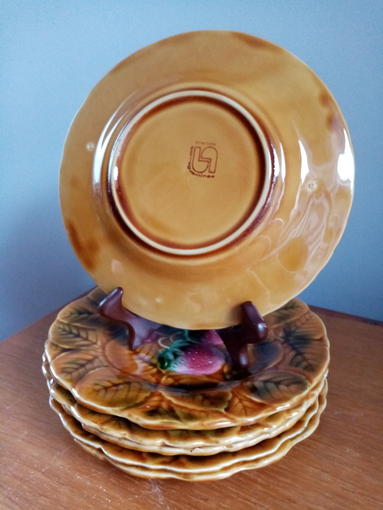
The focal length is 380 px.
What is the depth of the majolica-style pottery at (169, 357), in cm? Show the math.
Opposite edges: (44, 350), (329, 364)
Real size ≈ 21.3 cm
Apparent size = sqrt((329 - 44)^2 + (364 - 350)^2) = 285 px
Distance = focal length * real size / apparent size = 380 * 21.3 / 285 = 28.4 cm
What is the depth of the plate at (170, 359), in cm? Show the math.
Opposite edges: (45, 354), (327, 370)
Real size ≈ 21.1 cm
Apparent size = sqrt((327 - 45)^2 + (370 - 354)^2) = 282 px
Distance = focal length * real size / apparent size = 380 * 21.1 / 282 = 28.4 cm
